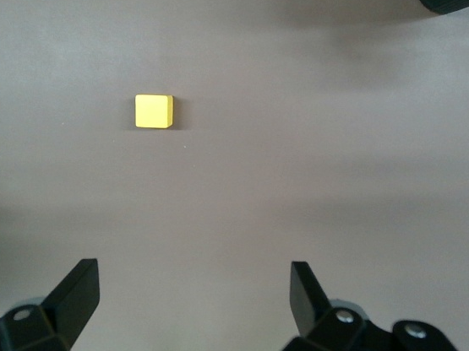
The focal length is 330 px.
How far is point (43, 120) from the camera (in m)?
0.557
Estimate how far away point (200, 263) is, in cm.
59.3
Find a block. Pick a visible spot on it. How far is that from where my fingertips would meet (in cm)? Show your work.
Where the fingertips would meet: pixel (197, 269), depth: about 16.4 cm
Block: pixel (154, 110), depth: about 49.7 cm
Forward = object depth - fingertip depth = 49.7 - 16.4 = 33.3 cm
Right of the fingertips: about -8.8 cm
Down from the fingertips: about -12.0 cm
Straight-line distance = sqrt(forward^2 + right^2 + down^2) = sqrt(33.3^2 + (-8.8)^2 + (-12.0)^2) = 36.5 cm
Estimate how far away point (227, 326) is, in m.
0.614
